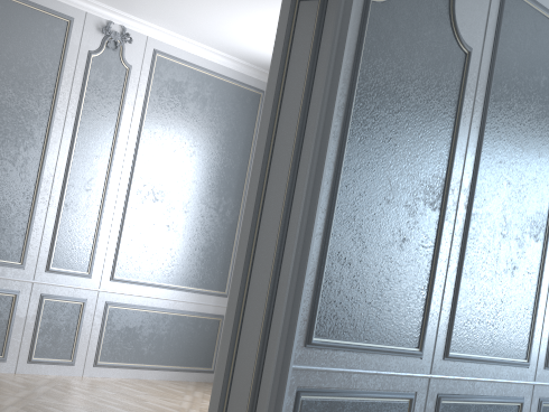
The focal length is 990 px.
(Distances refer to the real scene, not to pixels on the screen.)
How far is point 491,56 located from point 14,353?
4.19 m

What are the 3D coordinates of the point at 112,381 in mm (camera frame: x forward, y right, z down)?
(7641, -1224, 1330)

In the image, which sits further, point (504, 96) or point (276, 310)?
point (504, 96)

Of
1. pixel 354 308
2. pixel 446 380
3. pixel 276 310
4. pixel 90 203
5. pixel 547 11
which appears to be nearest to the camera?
pixel 276 310

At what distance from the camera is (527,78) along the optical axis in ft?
16.2

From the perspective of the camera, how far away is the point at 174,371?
8293mm

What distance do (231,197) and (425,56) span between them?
448 cm

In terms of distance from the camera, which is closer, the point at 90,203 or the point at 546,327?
the point at 546,327

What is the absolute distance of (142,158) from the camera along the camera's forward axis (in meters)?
7.87

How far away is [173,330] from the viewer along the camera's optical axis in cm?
824

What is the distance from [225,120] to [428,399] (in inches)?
174

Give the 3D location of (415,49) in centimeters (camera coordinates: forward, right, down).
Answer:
(422, 60, -67)

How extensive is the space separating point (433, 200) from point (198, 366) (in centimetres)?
450

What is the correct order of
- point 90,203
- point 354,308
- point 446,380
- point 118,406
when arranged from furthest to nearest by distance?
point 90,203
point 118,406
point 446,380
point 354,308

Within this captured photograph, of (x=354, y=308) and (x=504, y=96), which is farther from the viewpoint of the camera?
(x=504, y=96)

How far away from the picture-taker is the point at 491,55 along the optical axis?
184 inches

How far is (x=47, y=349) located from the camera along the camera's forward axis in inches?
290

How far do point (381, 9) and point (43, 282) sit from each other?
410cm

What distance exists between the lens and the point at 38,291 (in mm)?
7273

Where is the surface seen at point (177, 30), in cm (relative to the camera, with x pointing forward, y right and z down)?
(780, -75, -137)

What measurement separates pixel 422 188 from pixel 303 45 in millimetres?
876

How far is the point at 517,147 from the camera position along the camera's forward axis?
492cm

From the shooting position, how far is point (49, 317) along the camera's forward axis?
7.36 m
